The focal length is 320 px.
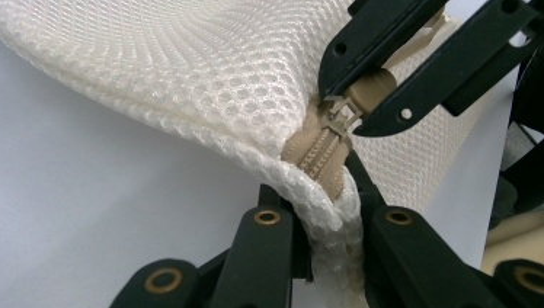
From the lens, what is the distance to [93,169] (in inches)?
4.88

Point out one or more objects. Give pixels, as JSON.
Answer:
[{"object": "tan zipper", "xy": [316, 146]}]

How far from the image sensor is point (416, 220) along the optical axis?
0.065 metres

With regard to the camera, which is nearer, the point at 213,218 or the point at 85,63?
the point at 85,63

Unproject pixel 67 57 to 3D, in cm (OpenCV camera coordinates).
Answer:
(-6.3, -3.0, 9.9)

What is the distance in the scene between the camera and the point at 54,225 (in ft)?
0.361

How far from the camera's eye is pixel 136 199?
0.123 meters

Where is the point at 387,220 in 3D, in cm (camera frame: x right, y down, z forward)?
(2.4, 1.4, 6.6)

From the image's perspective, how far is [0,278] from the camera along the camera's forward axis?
3.89 inches

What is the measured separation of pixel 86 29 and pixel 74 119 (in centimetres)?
3.6

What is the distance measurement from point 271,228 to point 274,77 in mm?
41

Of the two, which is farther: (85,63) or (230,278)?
(85,63)

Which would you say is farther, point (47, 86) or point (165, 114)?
point (47, 86)

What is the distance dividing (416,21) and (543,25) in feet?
0.088

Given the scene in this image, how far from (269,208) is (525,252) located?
0.225 metres

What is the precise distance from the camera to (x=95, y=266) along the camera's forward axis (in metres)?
0.107

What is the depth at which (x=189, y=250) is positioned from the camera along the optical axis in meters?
0.119

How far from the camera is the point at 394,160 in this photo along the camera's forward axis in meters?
0.166
